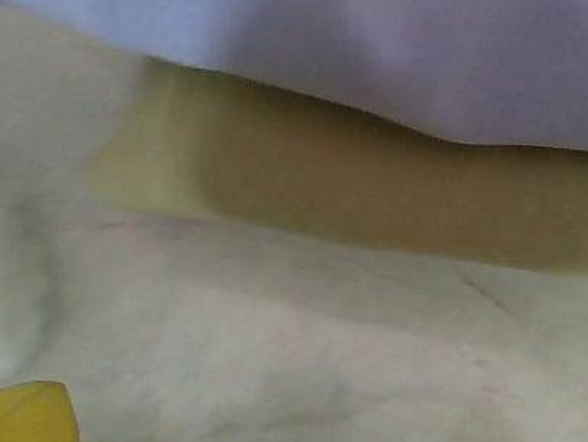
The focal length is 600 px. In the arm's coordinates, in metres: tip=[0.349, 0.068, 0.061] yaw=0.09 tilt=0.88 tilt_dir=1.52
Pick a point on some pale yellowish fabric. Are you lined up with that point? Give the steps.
Pale yellowish fabric: at (211, 144)
Spot straight below the gripper: (343, 426)
Offset right in the picture: about -0.029 m
Offset up in the picture: about 0.044 m
Picture right, in the arm's axes = (cos(yaw), sin(yaw)) = (cos(0.09), sin(0.09)) = (0.996, 0.090)
Picture up, in the arm's axes = (-sin(yaw), cos(yaw)) = (-0.090, 0.996)
Move = offset right * picture right + offset up * picture up = -0.029 * (0.996, 0.090) + 0.044 * (-0.090, 0.996) = (-0.033, 0.041) m
Target = tip + move = (0.349, 0.068) + (-0.033, 0.041) = (0.316, 0.109) m
Distance to move = sqrt((-0.033)^2 + 0.041^2) = 0.053 m
Lined up (within 0.02 m)? 0.053 >= 0.02, so no
